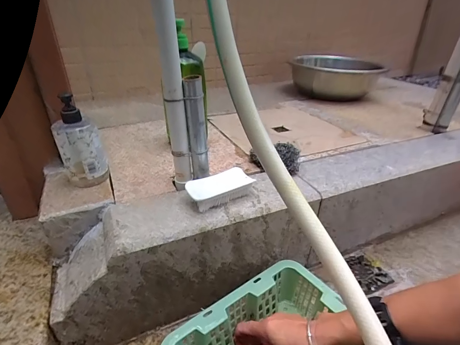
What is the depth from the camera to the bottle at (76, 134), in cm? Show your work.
Edges: (62, 93), (94, 185)
True size across the line of sight ≈ 17.5 cm
Size in pixels = sqrt((94 - 62)^2 + (185 - 93)^2) = 97 px
Focal length ≈ 280 px
Depth = focal length * true size / size in pixels = 280 * 17.5 / 97 = 50.5 cm
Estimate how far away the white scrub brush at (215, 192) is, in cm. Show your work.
Edges: (191, 198), (248, 175)
True size across the line of sight ≈ 10.9 cm
Size in pixels = sqrt((248 - 191)^2 + (198 - 175)^2) = 61 px
Depth = focal length * true size / size in pixels = 280 * 10.9 / 61 = 50.0 cm
